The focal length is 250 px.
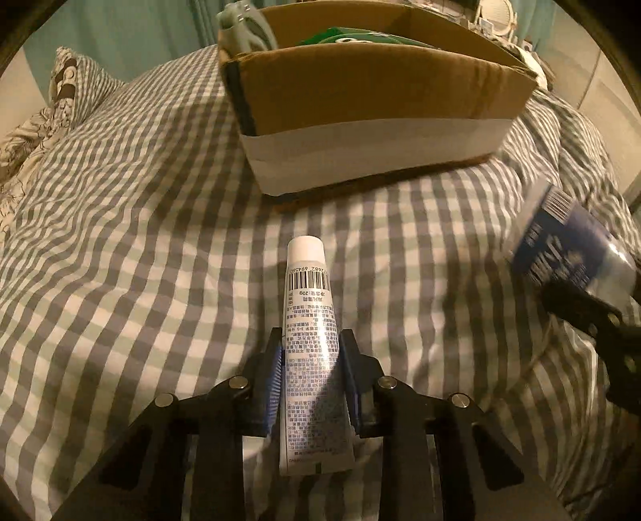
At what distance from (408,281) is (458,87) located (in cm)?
11.9

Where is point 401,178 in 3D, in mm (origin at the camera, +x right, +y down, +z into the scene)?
(65, -70, 162)

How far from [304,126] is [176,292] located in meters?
0.105

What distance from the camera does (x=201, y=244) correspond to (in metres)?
0.141

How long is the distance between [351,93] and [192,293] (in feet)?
0.418

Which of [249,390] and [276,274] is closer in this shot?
[249,390]

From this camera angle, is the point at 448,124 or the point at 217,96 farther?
the point at 217,96

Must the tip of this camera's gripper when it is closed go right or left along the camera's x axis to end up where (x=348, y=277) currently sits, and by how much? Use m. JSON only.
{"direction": "right", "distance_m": 0.022}

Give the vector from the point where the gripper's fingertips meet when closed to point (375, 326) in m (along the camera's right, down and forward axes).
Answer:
(0.036, -0.006, 0.000)

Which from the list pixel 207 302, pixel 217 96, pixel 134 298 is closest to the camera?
pixel 134 298

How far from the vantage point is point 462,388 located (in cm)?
10.8

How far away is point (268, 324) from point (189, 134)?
0.200m

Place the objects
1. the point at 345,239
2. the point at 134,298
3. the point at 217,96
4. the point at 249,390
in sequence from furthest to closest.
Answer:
the point at 217,96 → the point at 345,239 → the point at 134,298 → the point at 249,390

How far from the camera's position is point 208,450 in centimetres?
4.8

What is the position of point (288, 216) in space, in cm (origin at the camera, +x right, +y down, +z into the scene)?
(-1.6, -3.9, 16.3)

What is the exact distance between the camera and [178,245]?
129mm

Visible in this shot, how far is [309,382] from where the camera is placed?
0.093 metres

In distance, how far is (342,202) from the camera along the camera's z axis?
0.530ft

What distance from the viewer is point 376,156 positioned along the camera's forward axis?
0.131 metres

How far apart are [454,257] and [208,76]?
1.268 ft

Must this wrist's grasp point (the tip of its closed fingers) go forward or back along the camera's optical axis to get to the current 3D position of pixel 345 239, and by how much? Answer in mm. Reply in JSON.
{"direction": "forward", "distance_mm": 20}

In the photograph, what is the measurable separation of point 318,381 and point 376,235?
9.6 centimetres

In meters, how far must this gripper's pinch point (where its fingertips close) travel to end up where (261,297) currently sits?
0.037

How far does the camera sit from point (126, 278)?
0.336ft

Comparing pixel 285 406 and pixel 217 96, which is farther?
pixel 217 96

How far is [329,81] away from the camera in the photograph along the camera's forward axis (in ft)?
0.262

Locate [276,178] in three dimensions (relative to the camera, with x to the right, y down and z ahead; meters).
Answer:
(-0.020, -0.054, 0.131)
